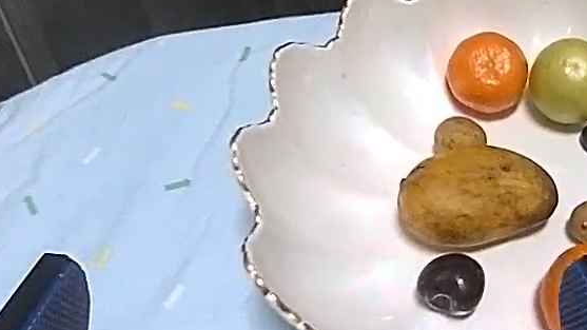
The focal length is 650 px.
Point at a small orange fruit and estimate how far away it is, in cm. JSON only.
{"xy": [486, 69], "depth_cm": 34.6}
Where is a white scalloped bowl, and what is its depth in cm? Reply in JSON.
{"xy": [363, 102], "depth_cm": 35.7}
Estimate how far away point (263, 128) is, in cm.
30.2
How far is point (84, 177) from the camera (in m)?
0.364
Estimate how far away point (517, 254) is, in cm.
30.0
